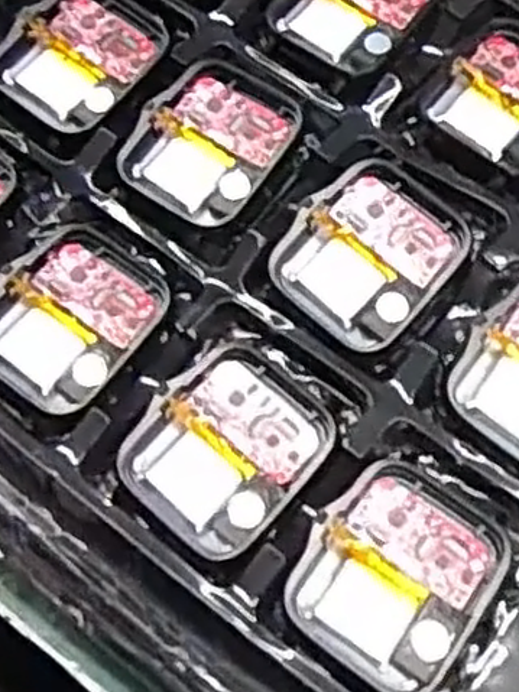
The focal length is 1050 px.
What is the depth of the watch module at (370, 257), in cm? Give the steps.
Opposite edges: (431, 195), (321, 328)
Actual span: about 4.2 cm
Span in pixels = sqrt((431 - 321)^2 + (328 - 195)^2) = 173 px
Distance = focal length * actual span / span in pixels = 1050 * 4.2 / 173 = 25.5 cm
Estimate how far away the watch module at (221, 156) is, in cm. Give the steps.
Opposite edges: (255, 79), (165, 211)
Actual span: about 4.1 cm
Span in pixels = sqrt((255 - 165)^2 + (211 - 79)^2) = 160 px
Distance = focal length * actual span / span in pixels = 1050 * 4.1 / 160 = 26.9 cm
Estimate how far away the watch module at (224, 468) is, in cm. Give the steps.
Opposite edges: (288, 382), (164, 526)
Actual span: about 4.3 cm
Span in pixels = sqrt((288 - 164)^2 + (526 - 382)^2) = 190 px
Distance = focal length * actual span / span in pixels = 1050 * 4.3 / 190 = 23.8 cm
